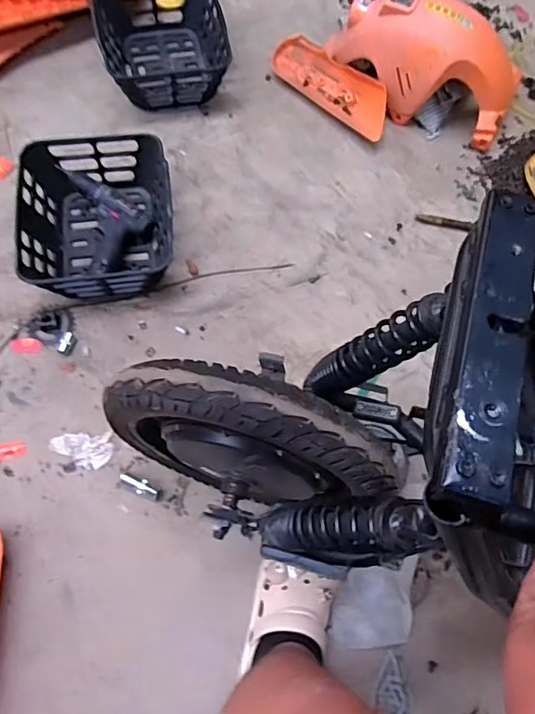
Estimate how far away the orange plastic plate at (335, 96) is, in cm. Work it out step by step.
Edges: (278, 45), (385, 119)
Real span ≈ 29.8 cm
Apparent span = √((385 − 278)² + (119 − 45)²) = 130 px
Focal length ≈ 520 px
Depth = focal length × real span / apparent span = 520 × 29.8 / 130 = 119.2 cm
